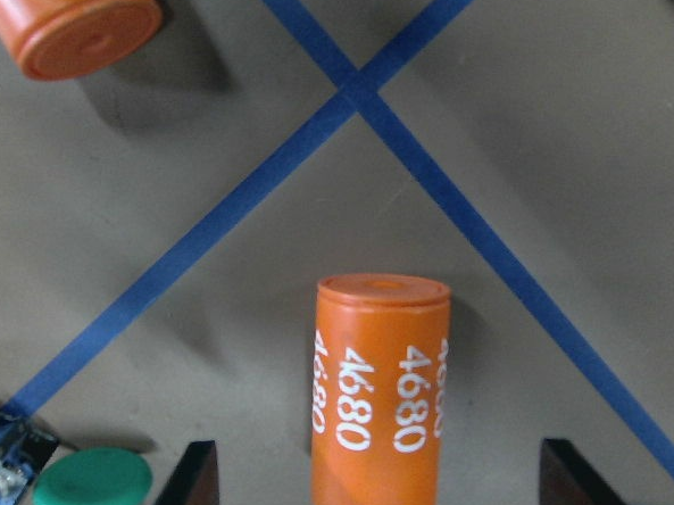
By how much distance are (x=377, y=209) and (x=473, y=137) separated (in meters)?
0.045

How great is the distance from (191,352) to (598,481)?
0.468 ft

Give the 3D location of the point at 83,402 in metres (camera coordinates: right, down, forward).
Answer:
(-0.097, 0.057, 0.201)

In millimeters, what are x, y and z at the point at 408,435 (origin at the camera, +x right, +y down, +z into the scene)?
(23, 58, 168)

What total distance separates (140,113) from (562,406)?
203mm

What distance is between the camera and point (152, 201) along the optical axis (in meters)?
0.193

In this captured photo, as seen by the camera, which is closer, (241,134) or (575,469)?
(575,469)

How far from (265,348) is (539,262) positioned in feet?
0.373

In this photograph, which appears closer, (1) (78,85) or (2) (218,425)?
(1) (78,85)

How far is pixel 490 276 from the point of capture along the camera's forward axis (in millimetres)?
208

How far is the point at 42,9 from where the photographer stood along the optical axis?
141 millimetres

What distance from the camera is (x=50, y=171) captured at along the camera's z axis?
0.188 metres

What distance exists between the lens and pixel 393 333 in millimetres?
162

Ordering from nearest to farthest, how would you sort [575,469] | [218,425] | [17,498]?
1. [575,469]
2. [17,498]
3. [218,425]

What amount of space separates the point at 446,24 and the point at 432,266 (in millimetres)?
90

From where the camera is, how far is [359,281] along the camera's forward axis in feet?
0.615

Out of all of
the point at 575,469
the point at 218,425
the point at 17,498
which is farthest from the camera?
the point at 218,425

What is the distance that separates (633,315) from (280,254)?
148mm

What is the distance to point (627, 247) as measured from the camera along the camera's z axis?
211 millimetres

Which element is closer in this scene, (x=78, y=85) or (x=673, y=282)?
(x=78, y=85)

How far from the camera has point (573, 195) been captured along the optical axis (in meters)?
0.206

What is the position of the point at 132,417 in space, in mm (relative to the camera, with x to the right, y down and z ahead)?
(-79, 64, 204)

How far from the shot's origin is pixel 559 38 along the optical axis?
19.7 centimetres
